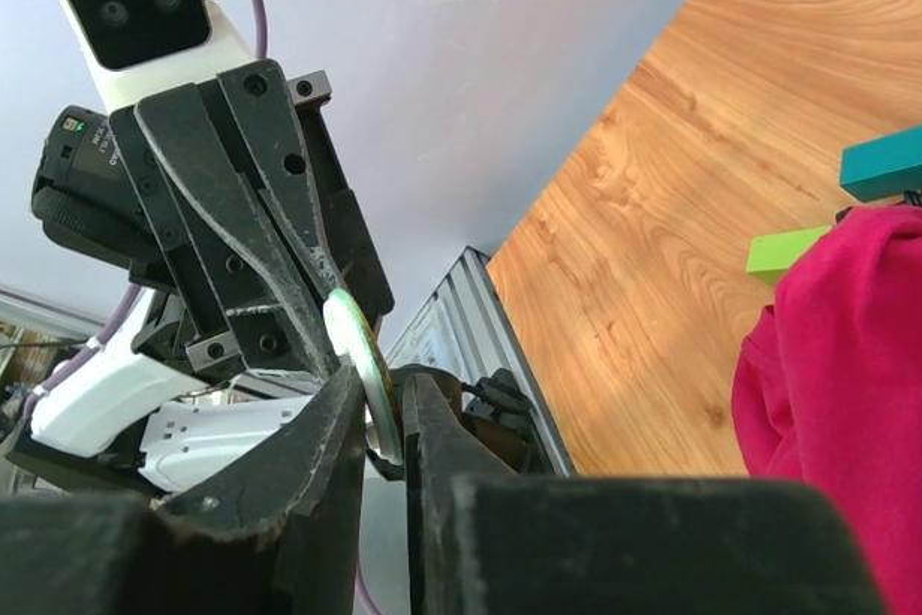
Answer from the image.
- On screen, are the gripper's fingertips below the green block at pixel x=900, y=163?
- yes
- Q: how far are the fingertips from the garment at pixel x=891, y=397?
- approx. 17.8 cm
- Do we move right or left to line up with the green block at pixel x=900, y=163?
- right
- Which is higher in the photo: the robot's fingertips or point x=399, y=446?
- the robot's fingertips
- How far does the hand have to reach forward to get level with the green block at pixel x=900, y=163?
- approx. 19.1 cm
